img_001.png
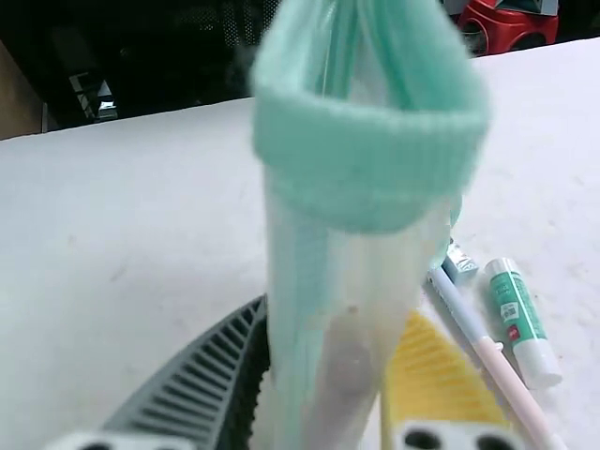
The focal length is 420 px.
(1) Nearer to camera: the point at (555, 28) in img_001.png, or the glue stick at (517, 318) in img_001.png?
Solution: glue stick at (517, 318) in img_001.png
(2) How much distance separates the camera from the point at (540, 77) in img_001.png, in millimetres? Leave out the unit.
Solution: 487
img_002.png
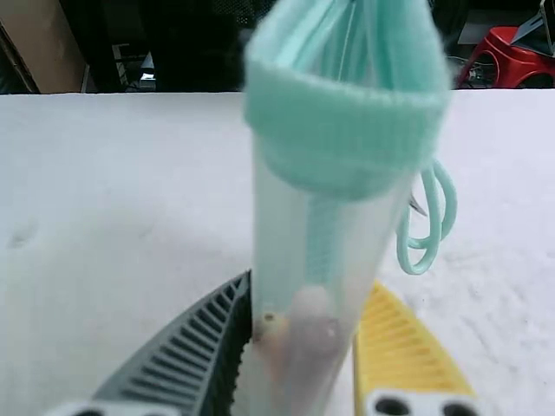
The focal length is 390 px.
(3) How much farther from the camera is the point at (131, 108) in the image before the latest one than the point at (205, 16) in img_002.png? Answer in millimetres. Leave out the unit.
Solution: 90
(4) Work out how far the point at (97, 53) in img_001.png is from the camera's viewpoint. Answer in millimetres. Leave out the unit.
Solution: 527
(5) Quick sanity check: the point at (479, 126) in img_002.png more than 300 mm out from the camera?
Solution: yes
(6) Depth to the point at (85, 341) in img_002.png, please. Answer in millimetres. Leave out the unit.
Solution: 237
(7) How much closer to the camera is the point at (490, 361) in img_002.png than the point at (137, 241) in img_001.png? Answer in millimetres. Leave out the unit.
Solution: 72
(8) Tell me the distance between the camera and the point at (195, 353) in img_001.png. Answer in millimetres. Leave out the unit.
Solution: 101
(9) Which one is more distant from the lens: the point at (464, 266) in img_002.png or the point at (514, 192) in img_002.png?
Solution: point at (514, 192) in img_002.png
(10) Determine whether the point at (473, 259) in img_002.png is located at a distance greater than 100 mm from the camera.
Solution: yes
